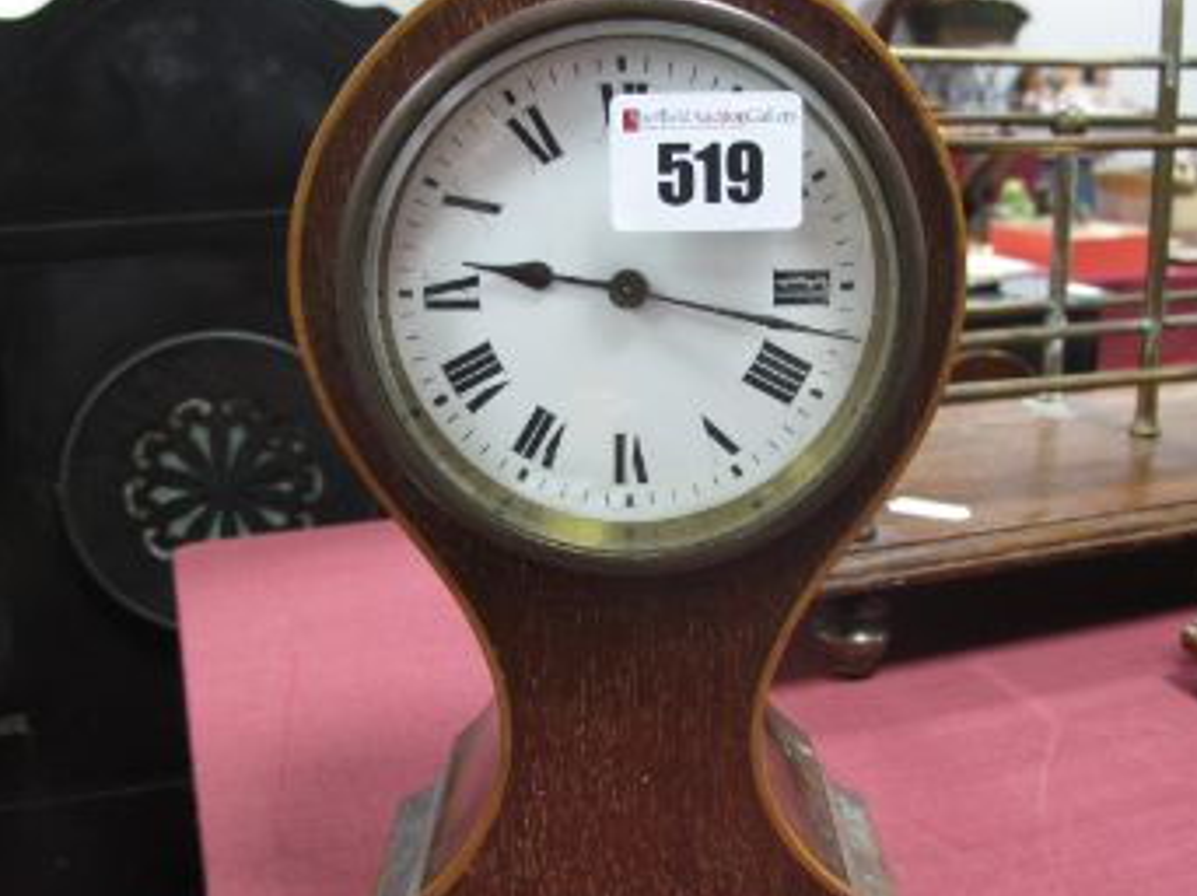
<question>Need the farther of the balloon mantel clock at (x=628, y=470) and the wooden board at (x=1114, y=474) from the camera.</question>
<answer>The wooden board</answer>
<question>Need the farther of the mahogany clock case at (x=607, y=628) and the spot at (x=187, y=267) from the camera.</question>
<answer>The spot at (x=187, y=267)</answer>
<question>Need the farther of the spot at (x=810, y=666) and the spot at (x=533, y=474) from the camera.</question>
<answer>The spot at (x=810, y=666)</answer>
<question>Give me the range from the camera to the spot at (x=666, y=747). [inches]</question>
<answer>18.1 in</answer>
<question>From the camera, how far is the white enamel clock dial (inches)?</question>
<answer>17.2 in</answer>
<question>What's the depth to the brass clock bezel (inches)?</question>
<answer>17.4 in</answer>
<question>Roughly how far is the mahogany clock case at (x=607, y=628) from the brass clock bezel at (x=519, y=509) in the actual scene (inches)?</question>
<answer>1.3 in</answer>
